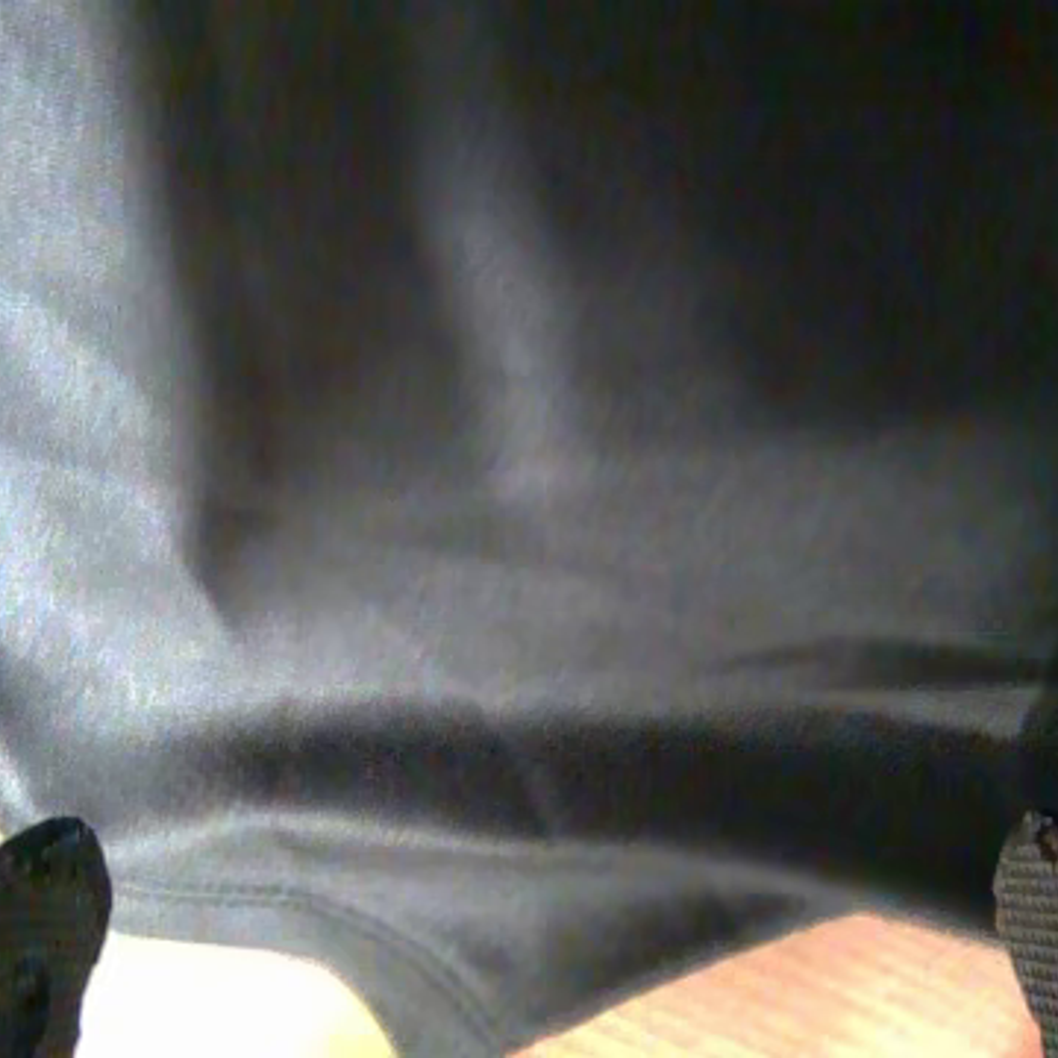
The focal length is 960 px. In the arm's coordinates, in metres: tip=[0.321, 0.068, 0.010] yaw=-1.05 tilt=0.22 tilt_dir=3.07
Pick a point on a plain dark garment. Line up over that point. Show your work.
Plain dark garment: at (542, 459)
Where the gripper would land: (573, 700)
Offset right in the image ≈ -0.004 m
Offset up in the image ≈ 0.033 m
Image right, in the arm's axes = (cos(yaw), sin(yaw)) = (cos(-1.05), sin(-1.05)) = (0.498, -0.867)
Image up, in the arm's axes = (-sin(yaw), cos(yaw)) = (0.867, 0.498)
Move = offset right · image right + offset up · image up = -0.004 · (0.498, -0.867) + 0.033 · (0.867, 0.498) = (0.027, 0.020) m
Target = tip + move = (0.321, 0.068) + (0.027, 0.020) = (0.348, 0.088) m
Distance to move = √(0.027² + 0.020²) = 0.034 m
Lined up before moving (within 0.02 m)? 0.034 ≥ 0.02, so no
